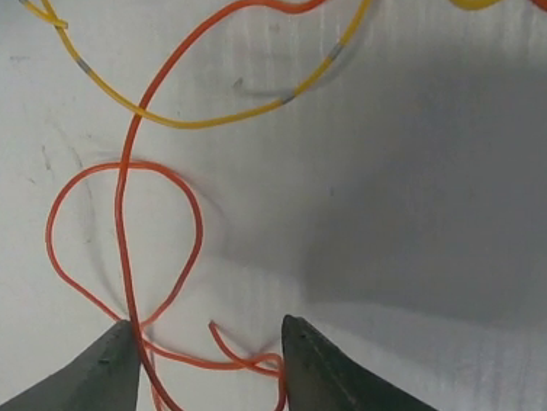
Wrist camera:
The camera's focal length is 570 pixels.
In this picture, how far from the camera is the spot at (73, 156)?
Options: 0.317 meters | 0.186 meters | 0.540 meters | 0.109 meters
0.186 meters
What's the camera depth reading for the spot at (229, 5)?
Options: 0.088 meters | 0.055 meters | 0.141 meters | 0.035 meters
0.141 meters
farther from camera: the spot at (164, 28) than the spot at (155, 395)?
Options: Yes | No
No
What's the range from the camera to the spot at (232, 289)?
Options: 0.088 meters | 0.024 meters | 0.046 meters | 0.169 meters
0.169 meters
how far away is the spot at (245, 228) from the camera in this shot
Options: 0.306 meters | 0.159 meters | 0.589 meters
0.159 meters
Could you tell me how far apart the spot at (164, 28) and the spot at (73, 156) really are?
Options: 0.034 meters | 0.182 meters | 0.104 meters | 0.059 meters
0.059 meters
